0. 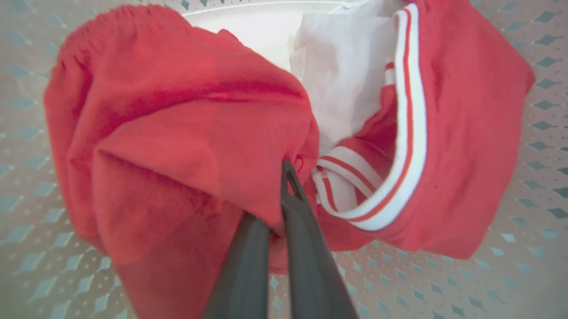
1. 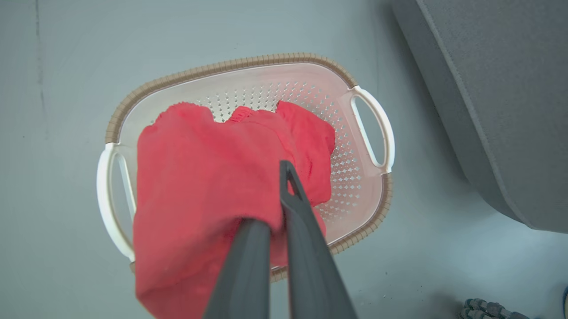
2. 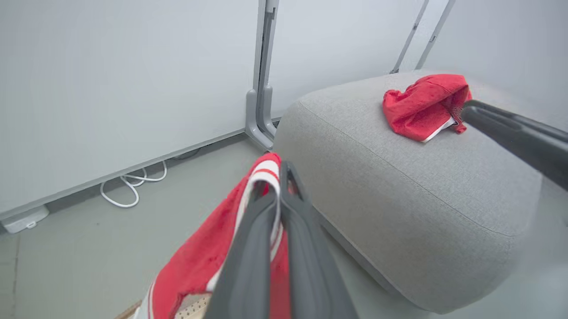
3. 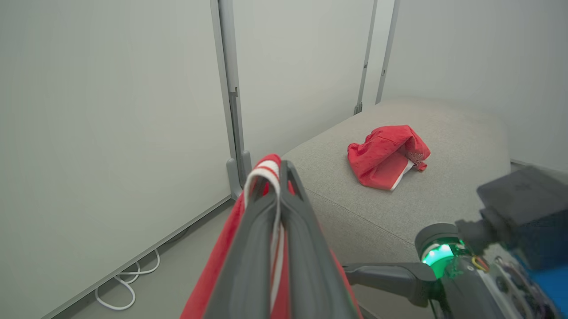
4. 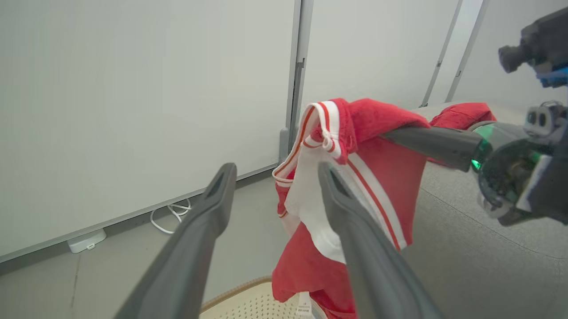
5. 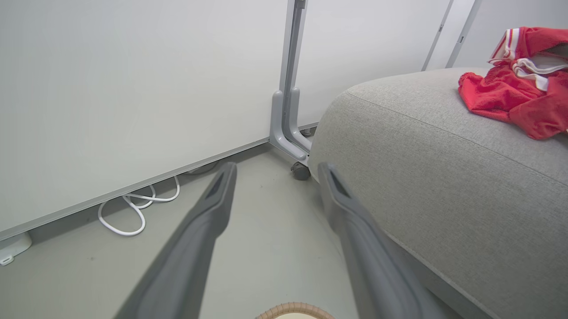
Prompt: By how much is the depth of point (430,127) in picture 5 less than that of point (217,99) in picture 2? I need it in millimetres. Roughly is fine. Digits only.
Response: 383

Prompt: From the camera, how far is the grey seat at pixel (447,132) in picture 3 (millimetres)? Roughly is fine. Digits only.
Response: 720

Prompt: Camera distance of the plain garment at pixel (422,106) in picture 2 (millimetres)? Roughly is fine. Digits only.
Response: 417

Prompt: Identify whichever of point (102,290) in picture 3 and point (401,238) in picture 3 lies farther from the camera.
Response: point (102,290) in picture 3

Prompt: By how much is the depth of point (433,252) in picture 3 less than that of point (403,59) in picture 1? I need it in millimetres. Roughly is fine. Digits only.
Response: 335

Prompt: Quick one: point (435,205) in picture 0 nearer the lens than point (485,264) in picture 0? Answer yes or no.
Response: yes

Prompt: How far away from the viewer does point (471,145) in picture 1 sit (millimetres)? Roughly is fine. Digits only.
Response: 362

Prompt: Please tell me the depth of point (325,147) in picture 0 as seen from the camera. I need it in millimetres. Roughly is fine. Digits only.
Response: 137

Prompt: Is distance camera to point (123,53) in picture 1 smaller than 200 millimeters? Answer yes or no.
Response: no

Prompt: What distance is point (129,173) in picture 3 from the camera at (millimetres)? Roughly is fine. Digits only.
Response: 570

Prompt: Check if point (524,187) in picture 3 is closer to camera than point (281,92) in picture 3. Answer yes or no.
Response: yes

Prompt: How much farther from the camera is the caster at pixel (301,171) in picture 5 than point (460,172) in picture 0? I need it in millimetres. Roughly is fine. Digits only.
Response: 594

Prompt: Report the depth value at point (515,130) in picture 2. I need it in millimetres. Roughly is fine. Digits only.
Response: 153

